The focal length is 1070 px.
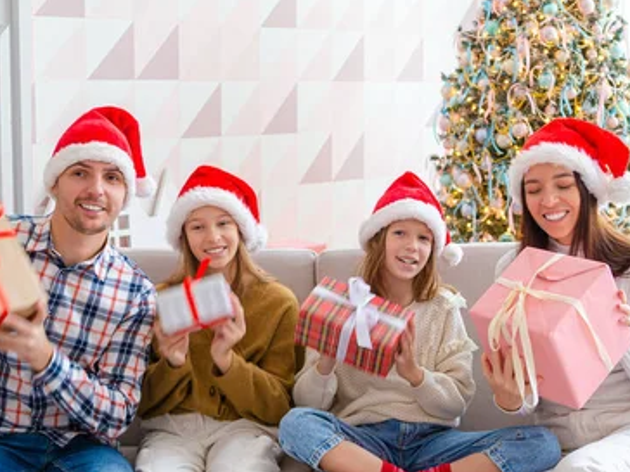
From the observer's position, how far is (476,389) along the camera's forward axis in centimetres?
278

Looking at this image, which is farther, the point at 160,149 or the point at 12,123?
the point at 160,149

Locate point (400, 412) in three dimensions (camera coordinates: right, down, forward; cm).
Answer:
(20, 42, 254)

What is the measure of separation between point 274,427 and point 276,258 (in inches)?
19.0

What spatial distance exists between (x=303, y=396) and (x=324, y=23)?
7.93 feet

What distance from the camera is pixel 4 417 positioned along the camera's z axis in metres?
2.35

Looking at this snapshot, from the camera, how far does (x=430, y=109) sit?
16.7 ft

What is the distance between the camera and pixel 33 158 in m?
3.80

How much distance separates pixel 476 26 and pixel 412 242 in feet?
4.93

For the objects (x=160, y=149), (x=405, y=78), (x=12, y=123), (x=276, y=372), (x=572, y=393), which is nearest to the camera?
(x=572, y=393)

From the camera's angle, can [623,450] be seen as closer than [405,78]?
Yes

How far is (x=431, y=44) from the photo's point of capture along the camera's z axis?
501 centimetres

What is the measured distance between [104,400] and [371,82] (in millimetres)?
2817

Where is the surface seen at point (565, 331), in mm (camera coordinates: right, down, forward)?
(506, 192, 2190)

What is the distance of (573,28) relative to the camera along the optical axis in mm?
3686

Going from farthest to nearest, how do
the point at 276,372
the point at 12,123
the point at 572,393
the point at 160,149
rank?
the point at 160,149, the point at 12,123, the point at 276,372, the point at 572,393

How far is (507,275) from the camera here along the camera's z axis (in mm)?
2346

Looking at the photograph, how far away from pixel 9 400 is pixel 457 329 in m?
1.06

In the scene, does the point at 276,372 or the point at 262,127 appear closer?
the point at 276,372

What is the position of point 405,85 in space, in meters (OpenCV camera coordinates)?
(0.42, -0.70, 4.97)

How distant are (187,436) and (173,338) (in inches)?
12.8

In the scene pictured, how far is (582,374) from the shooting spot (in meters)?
2.23

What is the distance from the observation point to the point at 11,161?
11.1ft
